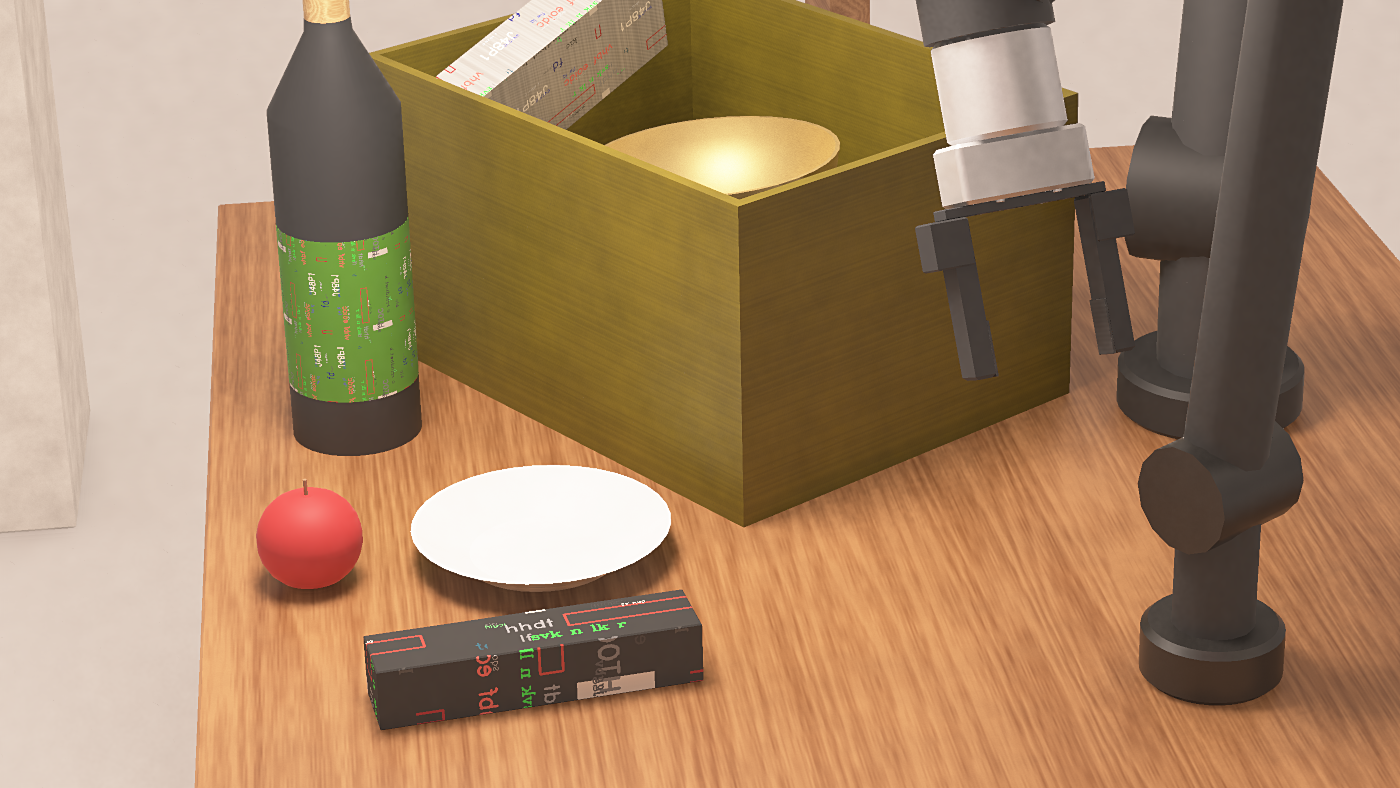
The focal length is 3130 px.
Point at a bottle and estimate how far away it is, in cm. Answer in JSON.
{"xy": [343, 243], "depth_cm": 204.1}
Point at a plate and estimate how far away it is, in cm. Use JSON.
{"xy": [541, 526], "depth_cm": 199.7}
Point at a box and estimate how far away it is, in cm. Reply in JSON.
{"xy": [561, 55], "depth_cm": 216.5}
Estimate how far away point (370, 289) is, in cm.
206.0
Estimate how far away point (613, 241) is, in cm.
201.7
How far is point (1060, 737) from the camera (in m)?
1.757
